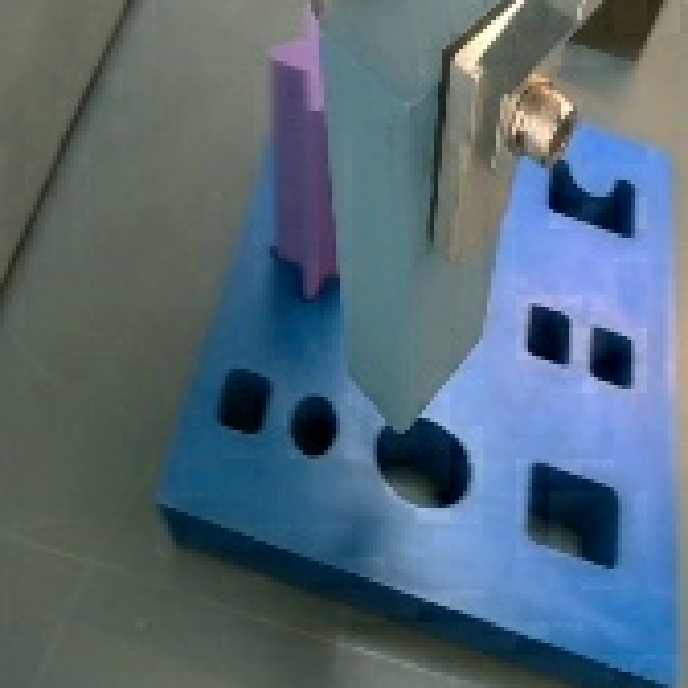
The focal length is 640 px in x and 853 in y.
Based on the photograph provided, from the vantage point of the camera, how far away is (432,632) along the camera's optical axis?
1.031ft

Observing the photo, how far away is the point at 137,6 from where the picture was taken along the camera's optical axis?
17.72 inches

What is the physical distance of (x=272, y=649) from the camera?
1.013 ft

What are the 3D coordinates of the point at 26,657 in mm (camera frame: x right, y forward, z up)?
(-143, 300, -106)

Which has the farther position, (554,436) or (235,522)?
(554,436)

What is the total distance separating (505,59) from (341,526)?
0.640ft

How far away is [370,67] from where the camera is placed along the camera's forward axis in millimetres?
121

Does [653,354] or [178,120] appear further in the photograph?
[178,120]

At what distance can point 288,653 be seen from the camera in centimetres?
30.8

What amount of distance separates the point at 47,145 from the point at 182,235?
9.2 cm

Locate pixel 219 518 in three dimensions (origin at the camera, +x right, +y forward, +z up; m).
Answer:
(-0.053, 0.279, -0.055)

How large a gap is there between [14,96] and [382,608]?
0.298 meters

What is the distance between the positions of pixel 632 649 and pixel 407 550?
0.101 metres

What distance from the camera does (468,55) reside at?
4.61 inches

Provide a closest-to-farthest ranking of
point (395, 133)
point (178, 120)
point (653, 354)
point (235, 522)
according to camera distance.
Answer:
1. point (395, 133)
2. point (235, 522)
3. point (653, 354)
4. point (178, 120)

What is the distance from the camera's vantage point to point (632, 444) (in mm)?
305

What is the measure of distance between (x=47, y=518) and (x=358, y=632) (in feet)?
0.518

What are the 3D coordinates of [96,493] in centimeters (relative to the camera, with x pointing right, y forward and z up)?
(-12.4, 32.9, -5.6)

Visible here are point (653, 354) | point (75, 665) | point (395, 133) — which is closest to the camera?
point (395, 133)

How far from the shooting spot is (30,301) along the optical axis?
36.3cm

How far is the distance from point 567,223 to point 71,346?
0.277 m

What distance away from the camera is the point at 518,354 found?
0.318m
